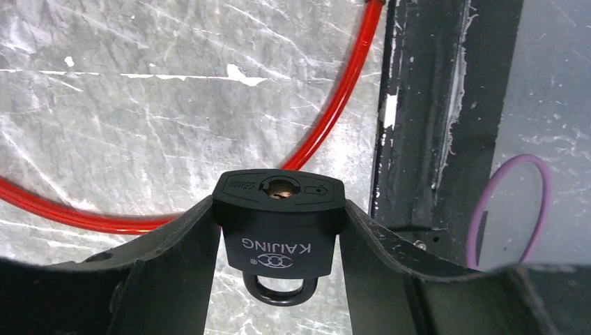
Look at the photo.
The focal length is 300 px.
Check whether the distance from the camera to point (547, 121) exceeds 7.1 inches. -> Yep.
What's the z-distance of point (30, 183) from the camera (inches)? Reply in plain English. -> Its depth is about 10 inches.
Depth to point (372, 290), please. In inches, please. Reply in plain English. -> About 3 inches from the camera.
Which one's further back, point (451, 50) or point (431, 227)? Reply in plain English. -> Point (431, 227) is the more distant one.
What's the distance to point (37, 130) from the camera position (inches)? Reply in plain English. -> Close to 10 inches.
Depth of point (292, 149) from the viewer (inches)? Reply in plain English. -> 11 inches from the camera.
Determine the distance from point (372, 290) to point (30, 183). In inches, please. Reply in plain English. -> It's about 12 inches.
